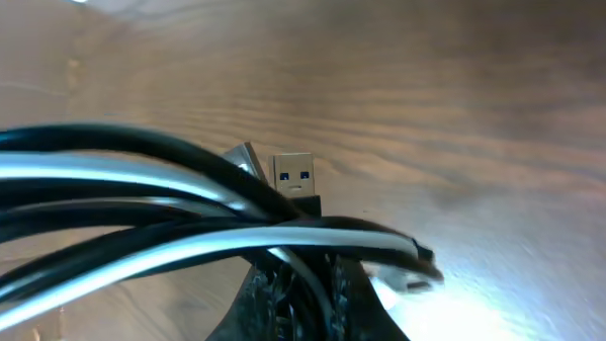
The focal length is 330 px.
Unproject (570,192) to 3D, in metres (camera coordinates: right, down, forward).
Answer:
(0.155, 0.013, 0.192)

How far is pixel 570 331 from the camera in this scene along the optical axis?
7.54 inches

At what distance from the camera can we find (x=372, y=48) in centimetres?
27.3

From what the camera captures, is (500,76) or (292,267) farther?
(500,76)

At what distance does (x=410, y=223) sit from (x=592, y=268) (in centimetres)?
10.4

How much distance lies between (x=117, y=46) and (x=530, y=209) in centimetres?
68.6

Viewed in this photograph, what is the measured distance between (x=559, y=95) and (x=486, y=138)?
0.148 feet

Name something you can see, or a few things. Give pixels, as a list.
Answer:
- USB plug (293, 175)

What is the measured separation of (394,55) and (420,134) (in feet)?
0.222

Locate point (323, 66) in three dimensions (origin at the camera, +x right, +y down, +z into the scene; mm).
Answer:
(19, -97, 305)

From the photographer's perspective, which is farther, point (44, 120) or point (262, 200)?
point (44, 120)

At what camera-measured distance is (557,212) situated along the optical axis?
0.196m

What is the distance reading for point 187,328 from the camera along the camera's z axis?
1.430ft

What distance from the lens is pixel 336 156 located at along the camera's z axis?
0.963 feet

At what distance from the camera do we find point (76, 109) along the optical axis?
747 mm

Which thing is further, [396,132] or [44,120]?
[44,120]

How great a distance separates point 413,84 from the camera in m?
0.251

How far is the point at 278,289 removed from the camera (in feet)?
0.237
